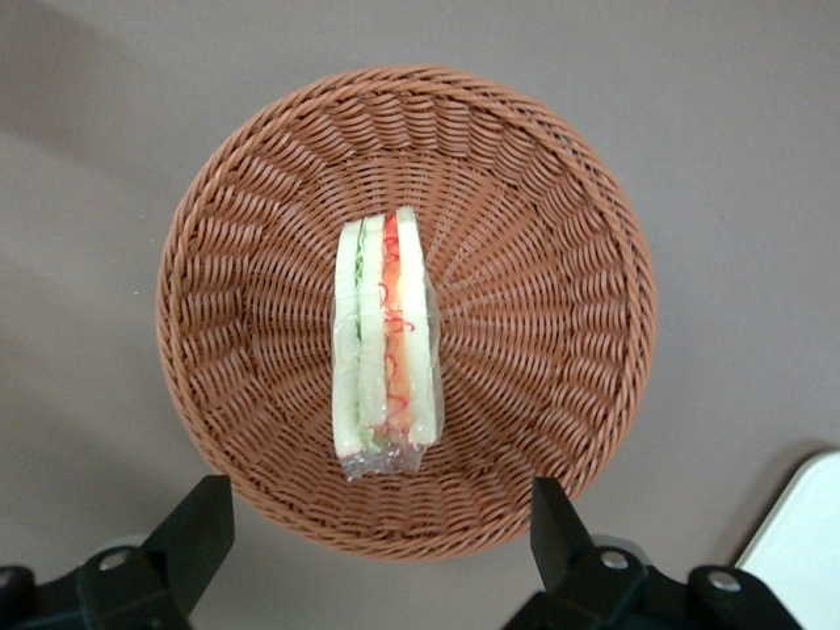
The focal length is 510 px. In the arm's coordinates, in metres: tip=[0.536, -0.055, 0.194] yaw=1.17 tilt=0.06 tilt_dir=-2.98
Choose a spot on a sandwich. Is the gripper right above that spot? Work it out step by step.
Sandwich: at (385, 335)
Going straight down, the gripper lands at: (401, 419)
Offset right in the picture ≈ -0.009 m
Offset up in the picture ≈ 0.035 m
Picture right, in the arm's axes = (cos(yaw), sin(yaw)) = (cos(1.17), sin(1.17)) = (0.390, 0.921)
Picture up, in the arm's axes = (-sin(yaw), cos(yaw)) = (-0.921, 0.390)
Move = offset right × picture right + offset up × picture up = -0.009 × (0.390, 0.921) + 0.035 × (-0.921, 0.390) = (-0.036, 0.005) m
Goal = tip + move = (0.536, -0.055) + (-0.036, 0.005) = (0.500, -0.050) m
Distance to move = √((-0.036)² + 0.005²) = 0.036 m
Lined up (within 0.02 m)? 0.036 ≥ 0.02, so no
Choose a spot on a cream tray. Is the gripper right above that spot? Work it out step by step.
Cream tray: at (801, 524)
Going straight down, the gripper lands at: (401, 419)
Offset right in the picture ≈ 0.273 m
Offset up in the picture ≈ -0.114 m
Picture right, in the arm's axes = (cos(yaw), sin(yaw)) = (cos(1.17), sin(1.17)) = (0.390, 0.921)
Picture up, in the arm's axes = (-sin(yaw), cos(yaw)) = (-0.921, 0.390)
Move = offset right × picture right + offset up × picture up = 0.273 × (0.390, 0.921) + (-0.114) × (-0.921, 0.390) = (0.211, 0.207) m
Goal = tip + move = (0.536, -0.055) + (0.211, 0.207) = (0.747, 0.152) m
Distance to move = √(0.211² + 0.207²) = 0.296 m
Lined up (within 0.02 m)? 0.296 ≥ 0.02, so no
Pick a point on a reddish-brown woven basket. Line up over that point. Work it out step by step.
Reddish-brown woven basket: at (550, 330)
Going straight down, the gripper lands at: (401, 419)
Offset right in the picture ≈ 0.090 m
Offset up in the picture ≈ 0.027 m
Picture right, in the arm's axes = (cos(yaw), sin(yaw)) = (cos(1.17), sin(1.17)) = (0.390, 0.921)
Picture up, in the arm's axes = (-sin(yaw), cos(yaw)) = (-0.921, 0.390)
Move = offset right × picture right + offset up × picture up = 0.090 × (0.390, 0.921) + 0.027 × (-0.921, 0.390) = (0.010, 0.093) m
Goal = tip + move = (0.536, -0.055) + (0.010, 0.093) = (0.546, 0.038) m
Distance to move = √(0.010² + 0.093²) = 0.094 m
Lined up already (within 0.02 m)? 0.094 ≥ 0.02, so no
